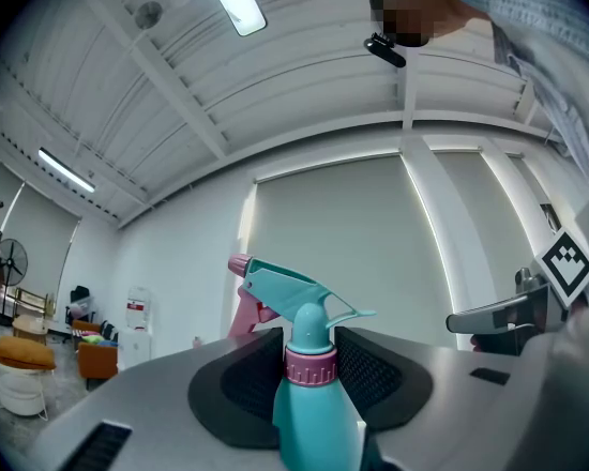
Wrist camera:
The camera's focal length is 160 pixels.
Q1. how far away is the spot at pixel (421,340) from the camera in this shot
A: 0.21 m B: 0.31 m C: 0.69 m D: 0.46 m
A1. C

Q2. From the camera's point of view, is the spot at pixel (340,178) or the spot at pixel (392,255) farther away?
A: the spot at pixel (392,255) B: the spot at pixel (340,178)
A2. B

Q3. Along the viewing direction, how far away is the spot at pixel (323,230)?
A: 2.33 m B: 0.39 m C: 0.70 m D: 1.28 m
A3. D

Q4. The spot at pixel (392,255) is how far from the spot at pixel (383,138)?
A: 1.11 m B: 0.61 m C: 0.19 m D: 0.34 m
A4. A

